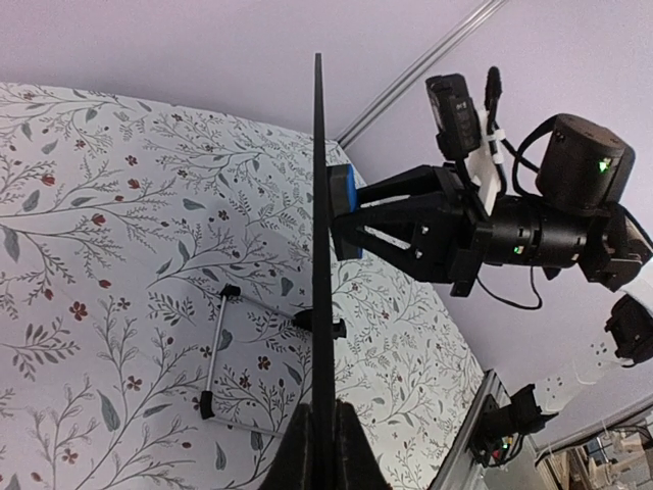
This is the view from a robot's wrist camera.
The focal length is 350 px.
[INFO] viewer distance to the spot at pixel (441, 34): 724 mm
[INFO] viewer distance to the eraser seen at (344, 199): 235 mm
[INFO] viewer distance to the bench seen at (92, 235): 295 mm
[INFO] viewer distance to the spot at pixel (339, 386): 409 mm
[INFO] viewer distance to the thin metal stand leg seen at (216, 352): 324 mm
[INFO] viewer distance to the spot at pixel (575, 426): 636 mm
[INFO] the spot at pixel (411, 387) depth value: 507 mm
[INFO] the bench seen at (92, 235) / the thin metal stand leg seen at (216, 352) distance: 173 mm
